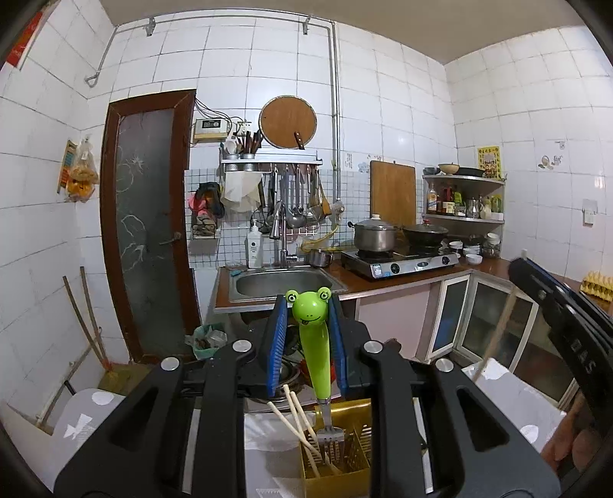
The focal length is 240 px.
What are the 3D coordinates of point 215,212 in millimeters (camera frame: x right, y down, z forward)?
(-494, -173, 1214)

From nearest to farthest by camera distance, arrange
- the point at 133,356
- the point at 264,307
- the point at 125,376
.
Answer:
the point at 264,307 → the point at 125,376 → the point at 133,356

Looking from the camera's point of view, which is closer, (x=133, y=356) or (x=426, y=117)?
(x=133, y=356)

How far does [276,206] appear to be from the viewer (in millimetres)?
1326

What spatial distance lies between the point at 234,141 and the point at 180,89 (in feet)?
1.801

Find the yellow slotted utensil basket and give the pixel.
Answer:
(347, 471)

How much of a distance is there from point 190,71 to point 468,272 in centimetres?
221.9

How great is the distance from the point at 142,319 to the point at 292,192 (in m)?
1.333

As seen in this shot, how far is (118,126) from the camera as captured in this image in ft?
3.322

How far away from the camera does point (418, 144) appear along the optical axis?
1669 mm

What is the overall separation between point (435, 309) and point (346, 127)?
4.266 feet

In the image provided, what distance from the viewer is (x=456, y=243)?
173.1 centimetres

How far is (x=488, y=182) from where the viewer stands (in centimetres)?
142.7

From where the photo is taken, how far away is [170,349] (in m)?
1.365

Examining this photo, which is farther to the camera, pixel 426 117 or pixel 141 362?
pixel 426 117

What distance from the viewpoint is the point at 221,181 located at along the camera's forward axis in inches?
48.79

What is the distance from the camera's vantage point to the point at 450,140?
1.787 m

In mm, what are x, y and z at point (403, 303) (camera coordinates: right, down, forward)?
(523, 324, 1182)
